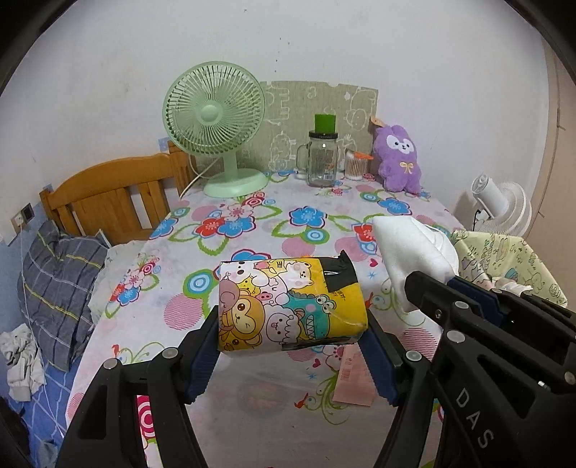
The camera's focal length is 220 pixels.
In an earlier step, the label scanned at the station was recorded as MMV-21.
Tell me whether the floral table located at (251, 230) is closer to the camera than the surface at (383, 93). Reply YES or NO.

YES.

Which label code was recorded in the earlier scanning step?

MMV-21

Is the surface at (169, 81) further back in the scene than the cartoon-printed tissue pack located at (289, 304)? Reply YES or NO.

YES.

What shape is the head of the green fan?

The head of the green fan is round.

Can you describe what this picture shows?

A black gripper holds a cartoon-printed pack in front of a flower-patterned table with a green fan, a glass jar and a purple plush toy on it, beside a wooden bench.

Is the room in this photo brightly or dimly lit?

Brightly lit

